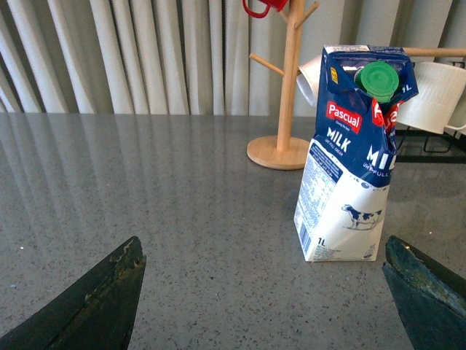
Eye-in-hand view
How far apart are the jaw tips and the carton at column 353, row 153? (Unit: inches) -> My estimate: 6.7 inches.
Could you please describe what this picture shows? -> A blue and white milk carton with a green cap stands on a dark speckled countertop, with a wooden mug stand and some white items behind it and two dark gripper fingers at the lower edges.
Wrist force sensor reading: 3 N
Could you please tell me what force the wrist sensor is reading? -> The wrist force sensor is reading 3 N.
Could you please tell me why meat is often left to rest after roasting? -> Resting helps the meat keep its juices when it is cut.
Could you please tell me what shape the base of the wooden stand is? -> The base of the wooden stand is round, like a flat disc.
